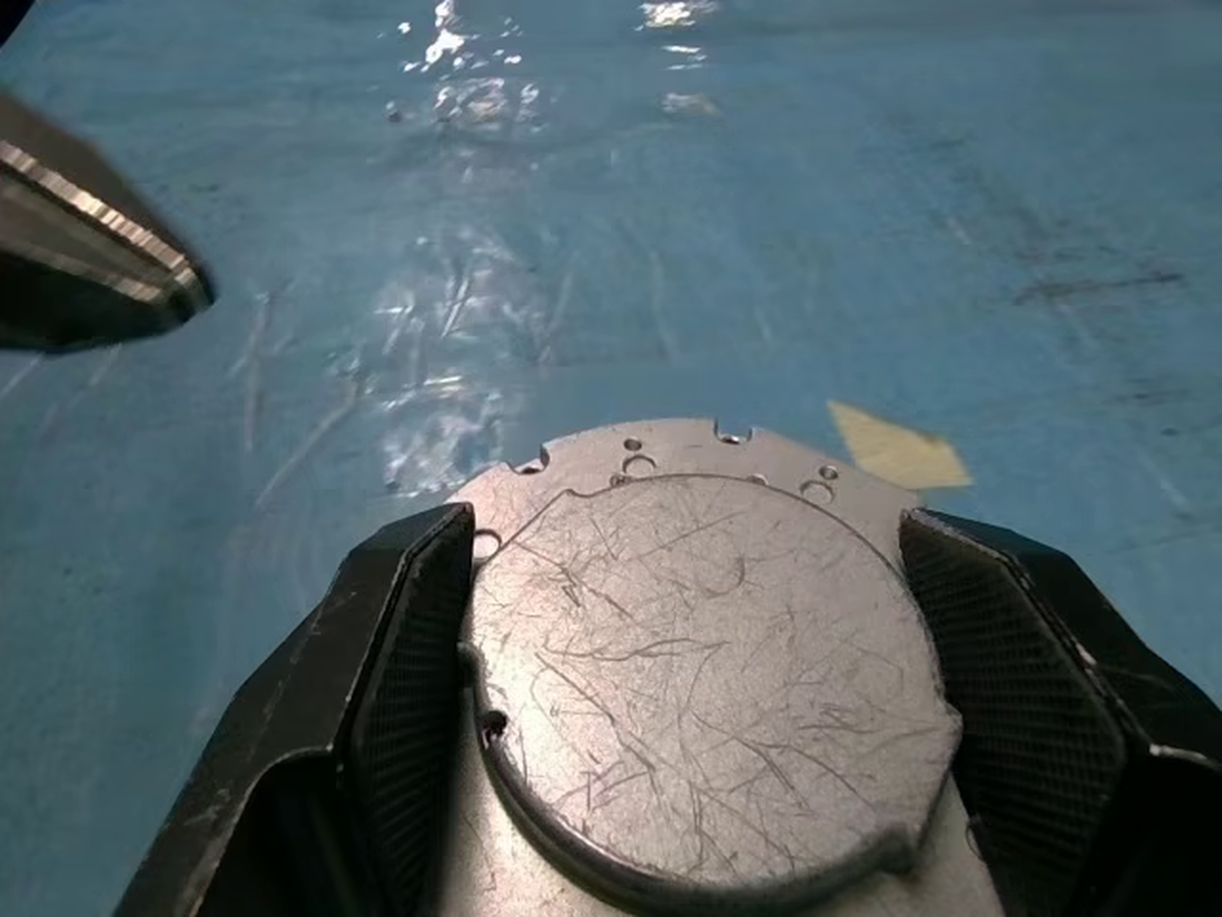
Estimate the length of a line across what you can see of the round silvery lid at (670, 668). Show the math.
Physical size: about 5.2 cm
Edge pixels: (479, 687), (929, 643)
Size in the image = sqrt((929 - 479)^2 + (687 - 643)^2) = 452 px
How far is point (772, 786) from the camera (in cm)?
7.4
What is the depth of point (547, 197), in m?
0.246
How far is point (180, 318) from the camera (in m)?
0.079
